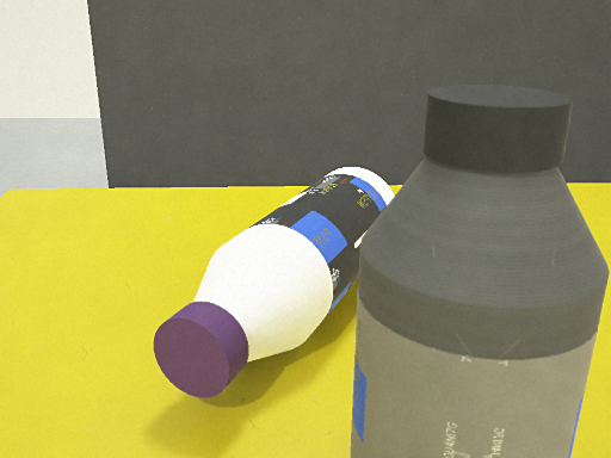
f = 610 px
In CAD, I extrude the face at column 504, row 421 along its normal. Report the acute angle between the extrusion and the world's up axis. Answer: 90°
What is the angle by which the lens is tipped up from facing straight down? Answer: 68°
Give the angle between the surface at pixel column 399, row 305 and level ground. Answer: 90°
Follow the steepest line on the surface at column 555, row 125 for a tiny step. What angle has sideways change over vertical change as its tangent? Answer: 0°
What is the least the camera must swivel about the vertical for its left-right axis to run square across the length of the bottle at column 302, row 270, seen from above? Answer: 24°
